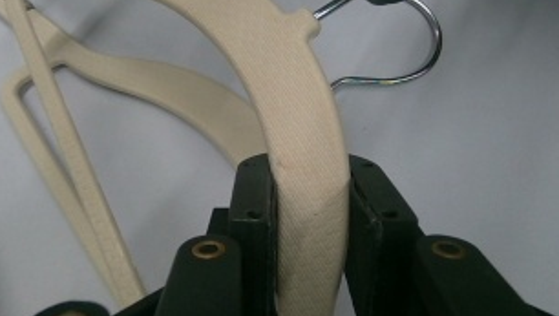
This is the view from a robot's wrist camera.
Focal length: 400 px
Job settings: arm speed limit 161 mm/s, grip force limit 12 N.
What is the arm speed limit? 161 mm/s
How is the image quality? The image is slightly soft and grainy, with dim, even lighting.
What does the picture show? A black gripper holds a beige clothes hanger above a plain pale grey surface, with more beige hanger parts behind it.
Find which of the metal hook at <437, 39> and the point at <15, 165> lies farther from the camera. metal hook at <437, 39>
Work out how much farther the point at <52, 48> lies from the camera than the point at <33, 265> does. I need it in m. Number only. 0.028
